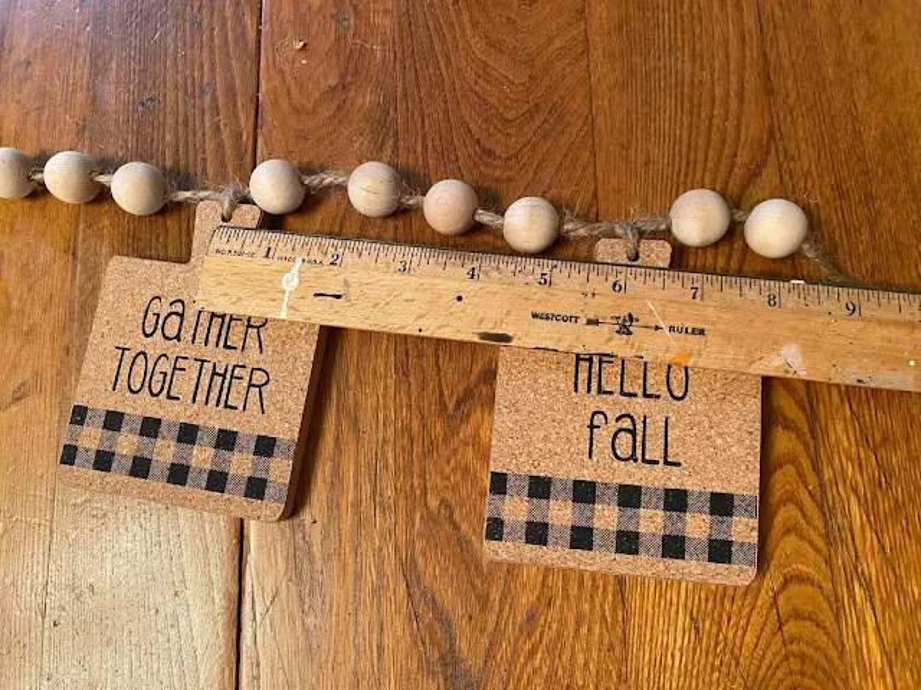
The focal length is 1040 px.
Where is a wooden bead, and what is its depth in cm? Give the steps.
Position in the image: (776, 229)
Opposite edges: (746, 240), (805, 214)
Size in the image = sqrt((805 - 746)**2 + (240 - 214)**2) = 64 px
Actual size ~ 2.1 cm
Distance = focal length * actual size / size in the image = 1040 * 2.1 / 64 = 34.1 cm
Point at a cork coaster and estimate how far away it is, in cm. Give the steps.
Position in the image: (623, 462)
Opposite edges: (497, 413), (756, 511)
Size in the image = sqrt((756 - 497)**2 + (511 - 413)**2) = 277 px
Actual size ~ 8.7 cm
Distance = focal length * actual size / size in the image = 1040 * 8.7 / 277 = 32.7 cm
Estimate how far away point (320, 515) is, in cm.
34.1
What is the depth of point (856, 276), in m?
0.348
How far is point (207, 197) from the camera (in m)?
0.369
